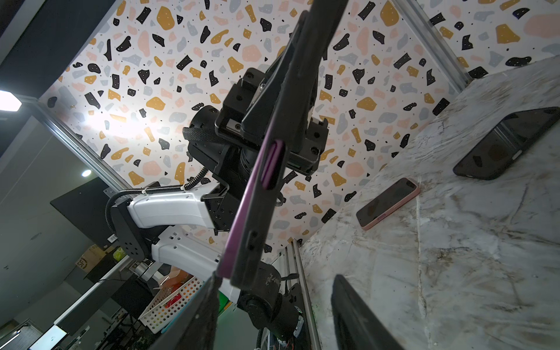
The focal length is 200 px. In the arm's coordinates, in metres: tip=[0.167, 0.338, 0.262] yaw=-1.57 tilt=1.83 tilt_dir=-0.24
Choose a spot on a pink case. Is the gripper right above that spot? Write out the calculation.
Pink case: at (388, 203)
Spot straight below the gripper: below the picture
Gap right in the picture ≈ 0.158 m
Gap up in the picture ≈ 0.353 m
Picture right, in the arm's axes = (cos(yaw), sin(yaw)) = (cos(-1.57), sin(-1.57)) = (0.001, -1.000)
Picture up, in the arm's axes = (-sin(yaw), cos(yaw)) = (1.000, 0.001)
Move = gap right × picture right + gap up × picture up = 0.158 × (0.001, -1.000) + 0.353 × (1.000, 0.001) = (0.353, -0.158) m
New position = tip + move = (0.167, 0.338) + (0.353, -0.158) = (0.520, 0.180) m
Length of the move = √(0.353² + (-0.158)²) = 0.387 m
Lined up (within 0.02 m)? 0.387 ≥ 0.02, so no
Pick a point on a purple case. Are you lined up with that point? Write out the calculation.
Purple case: at (257, 194)
Spot straight below the gripper: below the picture
Gap right in the picture ≈ 0.025 m
Gap up in the picture ≈ -0.009 m (measured in the arm's xy plane; from this camera angle, the point appears above the landing spot)
Picture right, in the arm's axes = (cos(yaw), sin(yaw)) = (cos(-1.57), sin(-1.57)) = (0.001, -1.000)
Picture up, in the arm's axes = (-sin(yaw), cos(yaw)) = (1.000, 0.001)
Move = gap right × picture right + gap up × picture up = 0.025 × (0.001, -1.000) + (-0.009) × (1.000, 0.001) = (-0.009, -0.025) m
New position = tip + move = (0.167, 0.338) + (-0.009, -0.025) = (0.158, 0.313) m
Length of the move = √((-0.009)² + (-0.025)²) = 0.027 m
Lined up (within 0.02 m)? 0.027 ≥ 0.02, so no
